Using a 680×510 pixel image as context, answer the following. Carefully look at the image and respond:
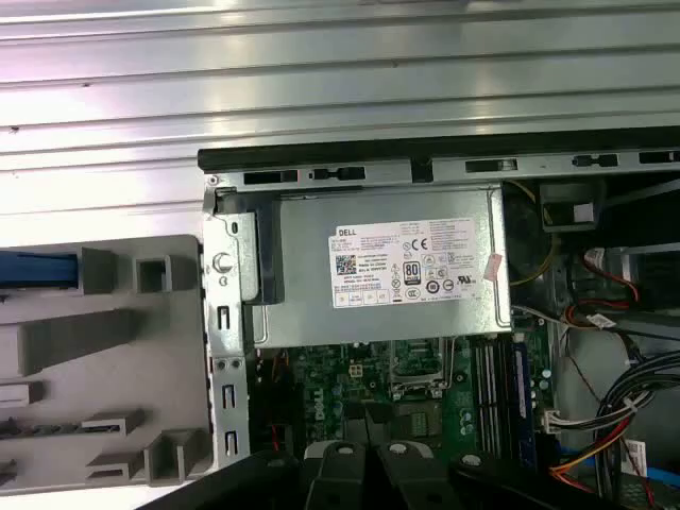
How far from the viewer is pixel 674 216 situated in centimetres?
25.3

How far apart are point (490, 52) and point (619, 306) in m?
0.253

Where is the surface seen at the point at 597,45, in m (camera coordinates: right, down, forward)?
(0.247, -0.204, 0.395)

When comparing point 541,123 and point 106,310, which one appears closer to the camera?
point 106,310

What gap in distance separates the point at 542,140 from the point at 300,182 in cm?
12.5

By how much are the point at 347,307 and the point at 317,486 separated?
12.9 centimetres

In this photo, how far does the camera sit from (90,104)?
1.252 ft

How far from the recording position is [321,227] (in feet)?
0.723

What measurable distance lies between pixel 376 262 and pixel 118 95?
12.34 inches

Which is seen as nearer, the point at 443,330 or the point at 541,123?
the point at 443,330

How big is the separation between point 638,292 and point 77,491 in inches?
18.84

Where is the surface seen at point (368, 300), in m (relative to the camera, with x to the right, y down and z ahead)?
(0.016, 0.021, 0.220)

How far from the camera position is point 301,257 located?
0.720 ft

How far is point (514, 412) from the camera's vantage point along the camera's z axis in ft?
1.134

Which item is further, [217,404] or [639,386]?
[639,386]

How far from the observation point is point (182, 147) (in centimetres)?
38.1

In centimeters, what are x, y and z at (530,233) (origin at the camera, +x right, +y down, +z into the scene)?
(17.1, -2.4, 37.3)

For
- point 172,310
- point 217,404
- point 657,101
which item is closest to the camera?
point 217,404

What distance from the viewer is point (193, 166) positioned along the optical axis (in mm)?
381

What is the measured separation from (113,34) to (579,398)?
21.14 inches

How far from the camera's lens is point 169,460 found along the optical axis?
0.340 m

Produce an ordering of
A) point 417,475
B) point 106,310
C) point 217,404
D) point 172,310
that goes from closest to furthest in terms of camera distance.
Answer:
point 417,475
point 217,404
point 106,310
point 172,310

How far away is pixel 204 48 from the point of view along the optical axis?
0.386 meters
